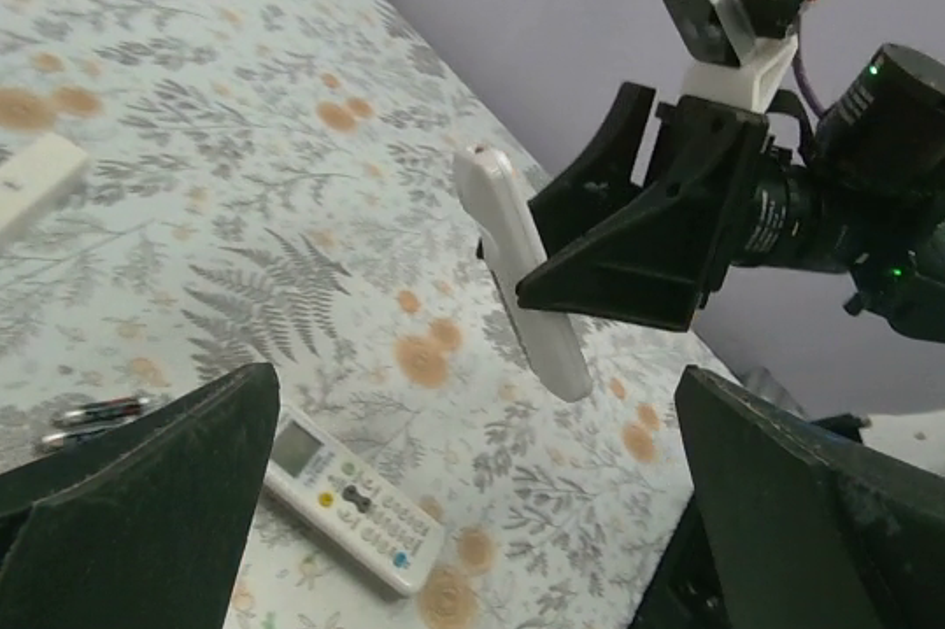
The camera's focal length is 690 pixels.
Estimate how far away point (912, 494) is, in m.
0.078
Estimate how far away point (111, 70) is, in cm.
50.7
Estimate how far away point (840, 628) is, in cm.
8.2
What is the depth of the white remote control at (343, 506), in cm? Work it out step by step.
Actual size ≈ 4.7 cm
Edge pixels: (323, 533), (373, 469)
Size in the image = √((373 - 323)² + (533 - 469)²) = 81 px
Depth = focal length · actual size / size in the image = 690 · 4.7 / 81 = 40.0 cm
